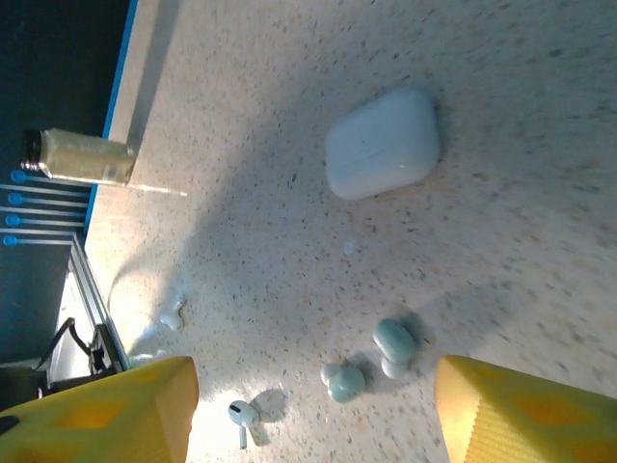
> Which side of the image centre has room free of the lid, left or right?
Right
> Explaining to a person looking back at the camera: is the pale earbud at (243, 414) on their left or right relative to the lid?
Left
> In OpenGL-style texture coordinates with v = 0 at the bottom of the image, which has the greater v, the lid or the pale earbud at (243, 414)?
The lid
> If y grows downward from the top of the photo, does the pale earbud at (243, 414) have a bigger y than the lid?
Yes
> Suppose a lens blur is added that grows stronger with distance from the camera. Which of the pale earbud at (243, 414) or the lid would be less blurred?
The pale earbud
